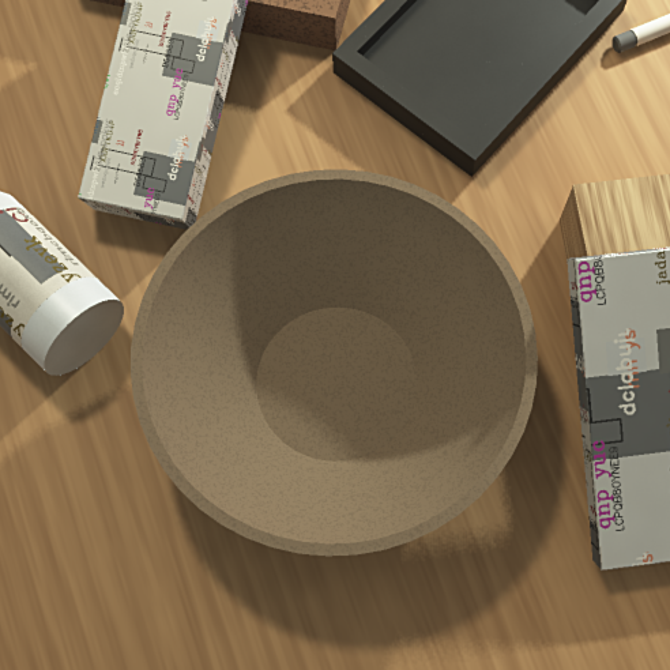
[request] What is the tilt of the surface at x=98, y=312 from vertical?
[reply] around 0 degrees
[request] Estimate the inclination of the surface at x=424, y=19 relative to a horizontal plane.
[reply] around 0 degrees
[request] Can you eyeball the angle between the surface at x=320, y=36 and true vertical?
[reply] around 0 degrees
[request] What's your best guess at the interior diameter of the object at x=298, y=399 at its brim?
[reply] around 16.0 centimetres
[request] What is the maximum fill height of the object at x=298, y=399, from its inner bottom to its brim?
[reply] around 4.4 centimetres
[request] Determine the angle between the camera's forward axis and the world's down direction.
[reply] around 19 degrees
